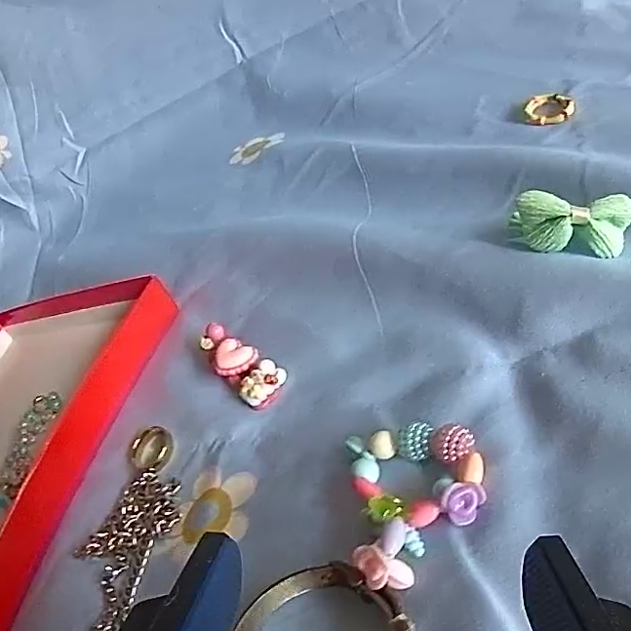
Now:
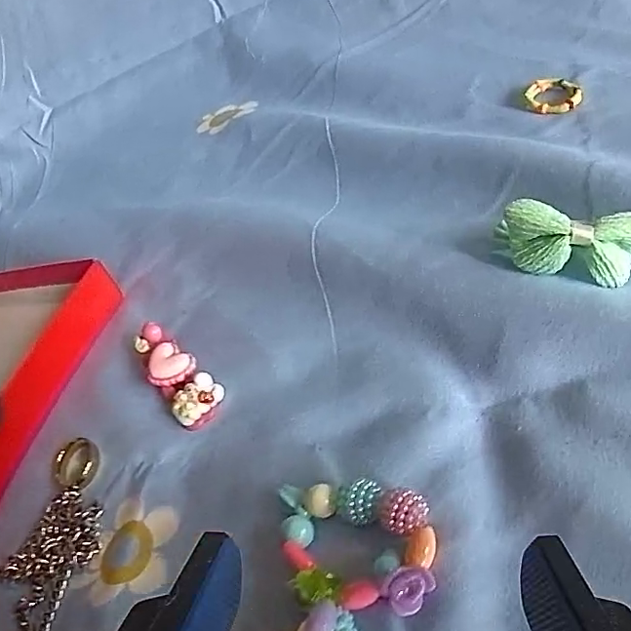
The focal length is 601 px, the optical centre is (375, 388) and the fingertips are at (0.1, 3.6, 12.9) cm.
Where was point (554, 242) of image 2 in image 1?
[558, 223]
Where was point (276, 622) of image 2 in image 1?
[351, 547]
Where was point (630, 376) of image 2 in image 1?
[630, 325]
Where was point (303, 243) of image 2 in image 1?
[346, 246]
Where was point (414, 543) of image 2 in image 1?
[465, 466]
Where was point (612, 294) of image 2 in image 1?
[610, 262]
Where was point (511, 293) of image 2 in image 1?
[526, 269]
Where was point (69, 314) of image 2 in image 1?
[128, 328]
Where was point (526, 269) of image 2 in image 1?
[537, 248]
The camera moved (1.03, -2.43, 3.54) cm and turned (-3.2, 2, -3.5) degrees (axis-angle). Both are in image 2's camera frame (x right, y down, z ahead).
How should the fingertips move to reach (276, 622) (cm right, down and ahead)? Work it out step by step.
Match in image 1: (351, 547)
Lens distortion: too large to triangulate
Depth by eye ≈ 15.5 cm
Right of the camera ≈ -2.7 cm
Down from the camera ≈ 6.4 cm
Offset = (right, down, depth) - fingertips = (-2.7, 6.4, 15.5) - (0.1, 3.6, 12.9) = (-2.8, 2.8, 2.6) cm
Between the fingers? no
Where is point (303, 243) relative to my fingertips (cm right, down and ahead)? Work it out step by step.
Match in image 1: (346, 246)
Lens distortion: small
Corrected for the turn = (346, 246) rotated by (3.2, -2, 3.5) degrees = (334, 208)
Parallax in y = 208 - 243 = -35 px
Pixels from centre = 208 - 388 = -180 px
Depth = (focal length · move down - pixels from centre · move ahead) / parallax = (601 · (-2.43) - (-180) · 3.54) / (-35) = (-1460.43 - (-637.2)) / (-35) = -823.23 / (-35) = 23.5 cm
Right of the camera ≈ -2.9 cm
Down from the camera ≈ -5.8 cm
Offset = (right, down, depth) - fingertips = (-2.9, -5.8, 23.5) - (0.1, 3.6, 12.9) = (-3.0, -9.4, 10.6) cm
Between the fingers? no
